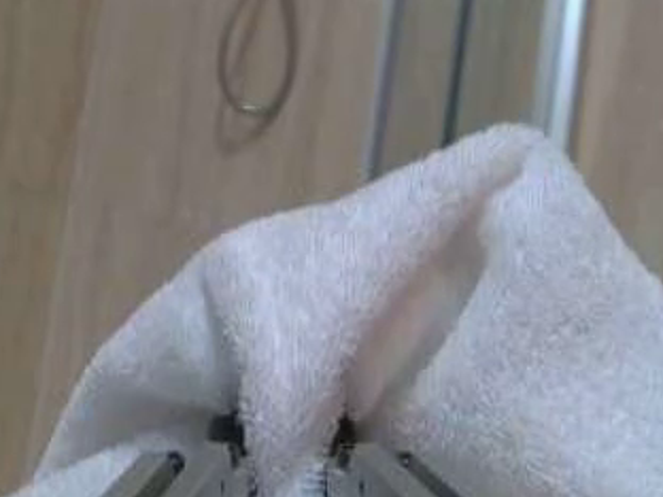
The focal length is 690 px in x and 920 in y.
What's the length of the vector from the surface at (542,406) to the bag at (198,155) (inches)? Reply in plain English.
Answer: I can't find the bag in this picture.
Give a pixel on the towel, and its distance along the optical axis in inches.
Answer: (453,328), 8.6 in
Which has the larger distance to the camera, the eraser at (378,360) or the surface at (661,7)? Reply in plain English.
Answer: I don't see an eraser.
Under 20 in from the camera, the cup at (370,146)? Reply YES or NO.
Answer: I don't see any cup in this image.
